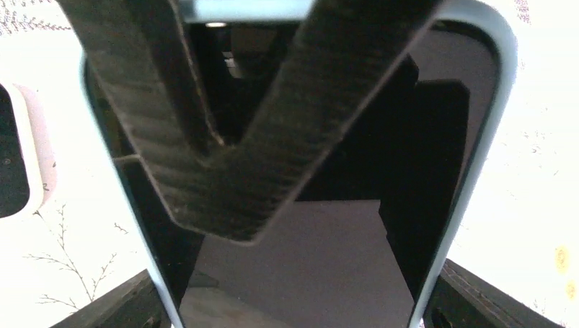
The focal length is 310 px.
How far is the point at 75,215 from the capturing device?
0.173 metres

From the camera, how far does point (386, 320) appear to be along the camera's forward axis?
90 millimetres

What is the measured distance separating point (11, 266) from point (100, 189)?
0.055 metres

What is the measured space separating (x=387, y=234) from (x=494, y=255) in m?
0.308

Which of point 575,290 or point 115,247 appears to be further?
point 575,290

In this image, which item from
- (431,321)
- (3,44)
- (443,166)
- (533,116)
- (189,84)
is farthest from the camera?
(533,116)

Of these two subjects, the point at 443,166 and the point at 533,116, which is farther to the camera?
the point at 533,116

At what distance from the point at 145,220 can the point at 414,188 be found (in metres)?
0.059

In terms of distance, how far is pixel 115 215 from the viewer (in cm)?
18.1

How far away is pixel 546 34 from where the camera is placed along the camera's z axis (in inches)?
14.44

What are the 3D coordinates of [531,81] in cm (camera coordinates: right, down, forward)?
(28.6, -9.8, 36.0)

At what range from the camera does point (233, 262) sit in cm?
8.0

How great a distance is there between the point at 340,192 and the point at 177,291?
0.051 m

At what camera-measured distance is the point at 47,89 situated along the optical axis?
173mm

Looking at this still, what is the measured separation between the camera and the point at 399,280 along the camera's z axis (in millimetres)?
81

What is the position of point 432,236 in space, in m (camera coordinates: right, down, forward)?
(0.034, 0.017, 0.072)

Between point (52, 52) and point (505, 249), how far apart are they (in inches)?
16.40

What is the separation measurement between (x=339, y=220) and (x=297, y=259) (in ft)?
0.055

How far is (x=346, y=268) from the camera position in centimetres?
8.2

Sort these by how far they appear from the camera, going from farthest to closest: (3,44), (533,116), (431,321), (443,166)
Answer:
(533,116) → (3,44) → (431,321) → (443,166)

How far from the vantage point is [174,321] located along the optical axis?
0.284 ft

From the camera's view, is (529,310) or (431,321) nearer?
(529,310)

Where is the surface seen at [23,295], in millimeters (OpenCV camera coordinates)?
(-139, 69, 161)
